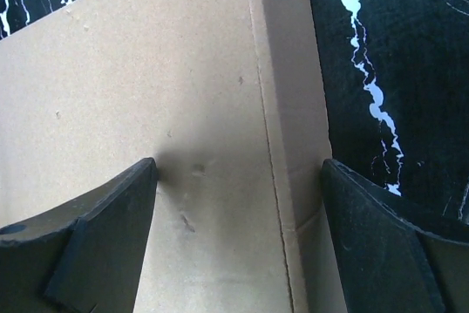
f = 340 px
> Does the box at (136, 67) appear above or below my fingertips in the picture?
Above.
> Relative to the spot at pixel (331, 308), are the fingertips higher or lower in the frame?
Higher.
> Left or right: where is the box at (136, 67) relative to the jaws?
Left.
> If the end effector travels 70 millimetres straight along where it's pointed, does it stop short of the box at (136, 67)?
No.
